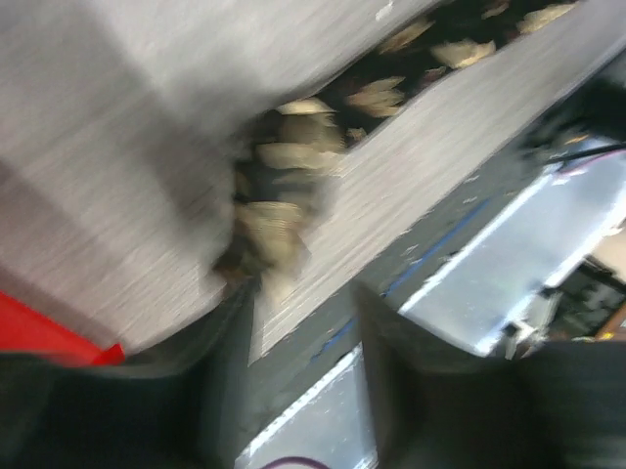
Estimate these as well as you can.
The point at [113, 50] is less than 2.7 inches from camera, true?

no

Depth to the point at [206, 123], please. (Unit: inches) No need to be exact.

It's 8 inches away.

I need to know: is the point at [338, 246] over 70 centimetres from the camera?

no

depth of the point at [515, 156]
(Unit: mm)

Roughly 422 millimetres from the viewpoint.

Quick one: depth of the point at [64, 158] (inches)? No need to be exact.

I'd say 6 inches.

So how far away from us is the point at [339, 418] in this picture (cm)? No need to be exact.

That's 51 centimetres.

